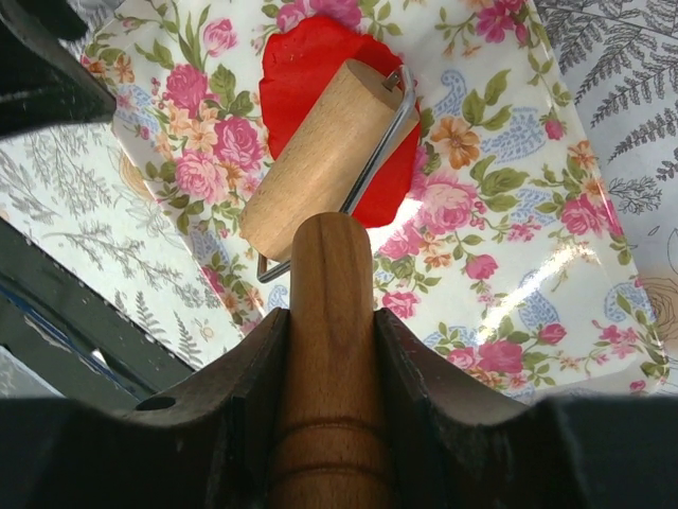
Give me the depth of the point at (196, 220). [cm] The camera is 28.1 centimetres from the point at (196, 220).
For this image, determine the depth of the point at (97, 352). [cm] Around 35.7 centimetres.
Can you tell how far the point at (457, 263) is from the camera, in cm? 24.8 centimetres or so.
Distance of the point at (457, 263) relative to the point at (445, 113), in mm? Around 78 millimetres.
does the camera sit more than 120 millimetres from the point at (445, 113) Yes.
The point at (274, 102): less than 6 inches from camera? No.
